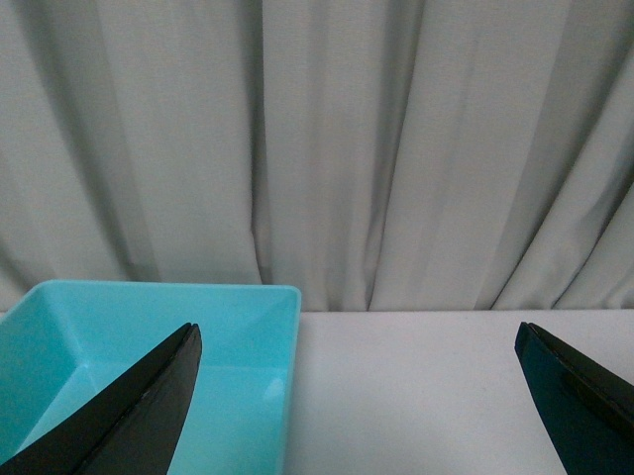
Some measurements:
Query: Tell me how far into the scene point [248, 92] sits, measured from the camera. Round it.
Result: The distance between the lens and point [248, 92] is 0.33 metres.
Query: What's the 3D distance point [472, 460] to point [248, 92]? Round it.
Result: The Euclidean distance from point [472, 460] to point [248, 92] measures 0.36 metres.
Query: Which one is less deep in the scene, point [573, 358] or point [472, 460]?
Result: Looking at point [573, 358] and point [472, 460], the camera sits closer to point [573, 358].
